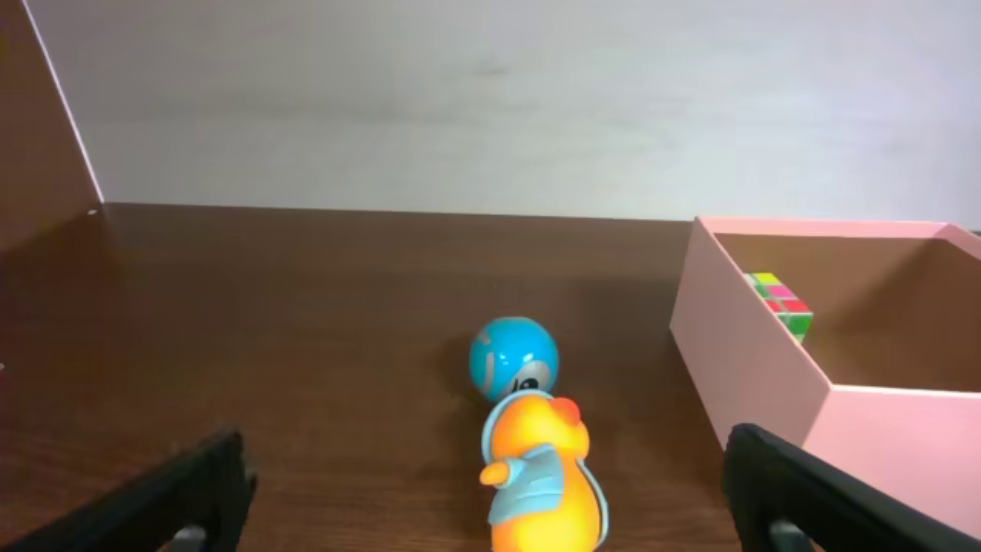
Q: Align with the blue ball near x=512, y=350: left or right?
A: right
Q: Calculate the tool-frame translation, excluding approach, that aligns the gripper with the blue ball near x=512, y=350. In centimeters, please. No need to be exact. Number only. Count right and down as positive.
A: 1, 11
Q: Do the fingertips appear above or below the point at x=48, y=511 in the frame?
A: above
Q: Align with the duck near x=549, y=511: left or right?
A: right
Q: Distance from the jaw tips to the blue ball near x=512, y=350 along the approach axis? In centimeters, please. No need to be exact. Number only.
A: 19
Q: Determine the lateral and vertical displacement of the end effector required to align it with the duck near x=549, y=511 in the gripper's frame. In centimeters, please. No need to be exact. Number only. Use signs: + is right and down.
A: 3, 12
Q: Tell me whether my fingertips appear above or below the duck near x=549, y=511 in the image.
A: above
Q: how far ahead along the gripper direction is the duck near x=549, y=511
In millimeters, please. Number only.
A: 82
